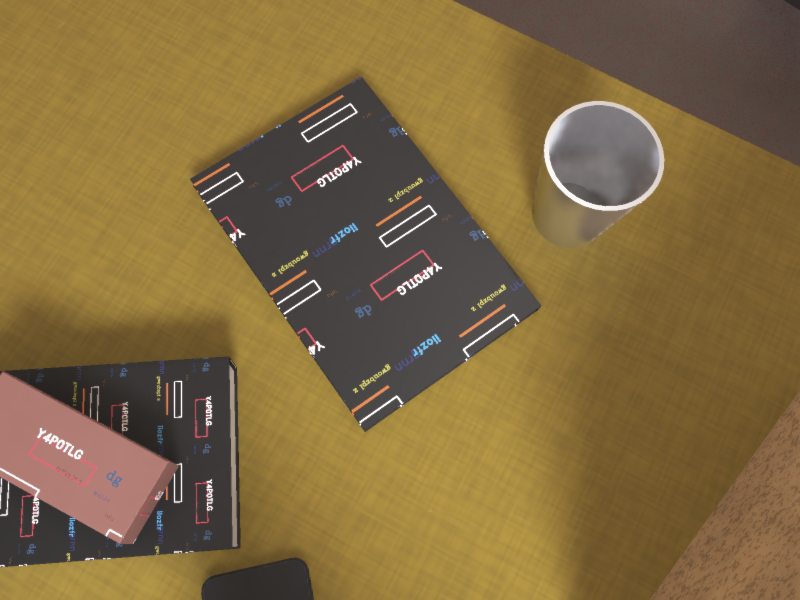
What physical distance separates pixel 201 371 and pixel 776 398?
1.298ft

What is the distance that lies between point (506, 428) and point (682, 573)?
142 millimetres

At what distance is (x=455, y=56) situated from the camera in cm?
64.6

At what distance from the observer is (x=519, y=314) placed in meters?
0.57

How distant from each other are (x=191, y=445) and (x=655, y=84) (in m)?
1.34

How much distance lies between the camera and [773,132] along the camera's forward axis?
61.85 inches

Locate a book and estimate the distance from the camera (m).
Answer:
(364, 250), 0.583 m

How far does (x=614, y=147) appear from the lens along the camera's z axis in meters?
0.56

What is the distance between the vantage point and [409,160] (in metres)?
0.60

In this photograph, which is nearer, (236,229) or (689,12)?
(236,229)

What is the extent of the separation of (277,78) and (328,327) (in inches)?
8.13

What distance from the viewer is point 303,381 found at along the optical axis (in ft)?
1.86

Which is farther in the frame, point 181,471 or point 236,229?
point 236,229

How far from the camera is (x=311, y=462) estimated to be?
550 mm

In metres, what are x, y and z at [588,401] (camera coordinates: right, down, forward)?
(0.131, 0.070, 0.571)

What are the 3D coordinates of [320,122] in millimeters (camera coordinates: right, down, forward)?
(-59, -132, 611)

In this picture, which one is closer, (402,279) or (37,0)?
(402,279)

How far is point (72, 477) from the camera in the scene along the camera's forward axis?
18.80 inches
